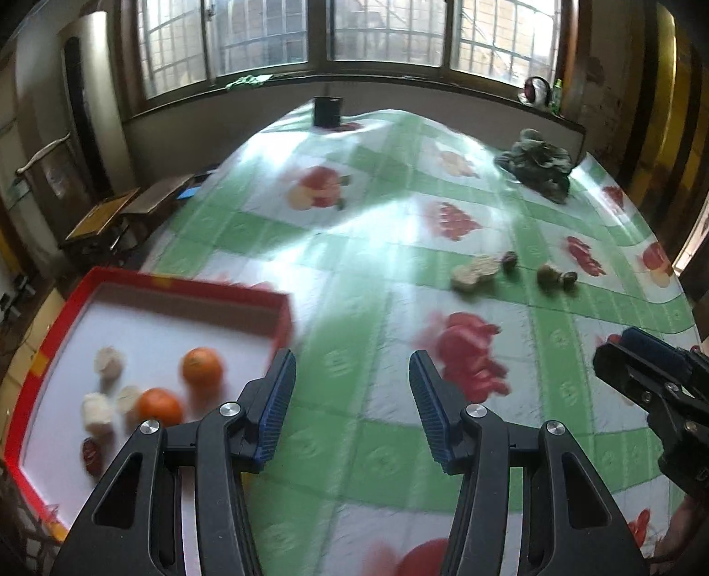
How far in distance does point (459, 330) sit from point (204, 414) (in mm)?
213

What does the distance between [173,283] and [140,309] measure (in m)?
0.052

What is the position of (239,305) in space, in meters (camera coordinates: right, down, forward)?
(-0.099, 0.015, 0.230)

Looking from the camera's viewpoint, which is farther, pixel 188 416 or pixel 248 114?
pixel 248 114

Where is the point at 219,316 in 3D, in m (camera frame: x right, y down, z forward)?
(-0.118, 0.024, 0.226)

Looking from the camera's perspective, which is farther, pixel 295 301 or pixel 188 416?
pixel 295 301

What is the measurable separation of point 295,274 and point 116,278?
0.696ft

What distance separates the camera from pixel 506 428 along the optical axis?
0.220 ft

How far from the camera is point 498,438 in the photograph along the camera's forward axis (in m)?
0.064

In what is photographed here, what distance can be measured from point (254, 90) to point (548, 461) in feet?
5.136

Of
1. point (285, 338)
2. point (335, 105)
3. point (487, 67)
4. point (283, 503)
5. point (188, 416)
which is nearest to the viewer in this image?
point (283, 503)

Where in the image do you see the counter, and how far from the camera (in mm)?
(364, 284), 268 mm

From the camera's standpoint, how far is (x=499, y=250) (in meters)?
0.308

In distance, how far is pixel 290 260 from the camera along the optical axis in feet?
0.949

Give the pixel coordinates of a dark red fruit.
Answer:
[91, 452]

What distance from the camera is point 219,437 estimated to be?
0.208 feet

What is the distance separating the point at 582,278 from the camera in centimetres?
28.2

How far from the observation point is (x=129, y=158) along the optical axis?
1257 millimetres

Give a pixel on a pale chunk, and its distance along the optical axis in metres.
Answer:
(472, 276), 0.256 metres

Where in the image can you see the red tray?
(44, 352)

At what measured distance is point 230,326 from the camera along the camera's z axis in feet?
0.721
